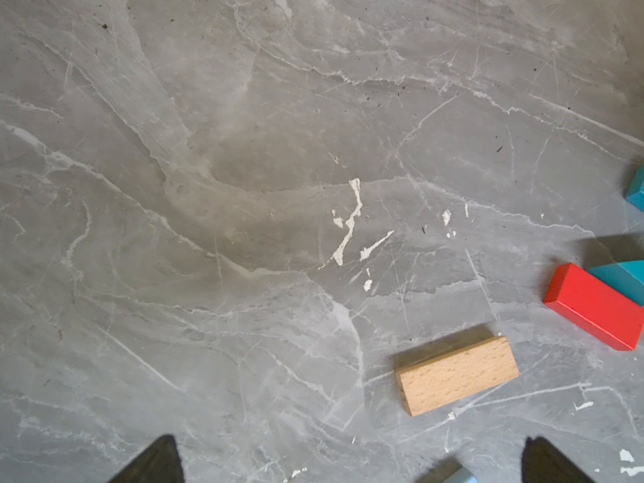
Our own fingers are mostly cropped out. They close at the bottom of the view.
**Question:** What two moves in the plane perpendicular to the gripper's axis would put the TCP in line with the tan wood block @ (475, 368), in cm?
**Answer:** It's 8.0 cm right and 6.7 cm down in the gripper's frame.

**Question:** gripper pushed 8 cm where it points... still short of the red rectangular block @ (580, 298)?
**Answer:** yes

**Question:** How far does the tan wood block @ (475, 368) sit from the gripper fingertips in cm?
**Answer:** Roughly 14.7 cm.

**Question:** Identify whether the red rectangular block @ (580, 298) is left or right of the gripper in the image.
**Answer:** Should be right.

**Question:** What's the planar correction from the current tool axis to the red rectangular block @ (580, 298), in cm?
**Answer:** It's 15.6 cm right and 4.0 cm down.

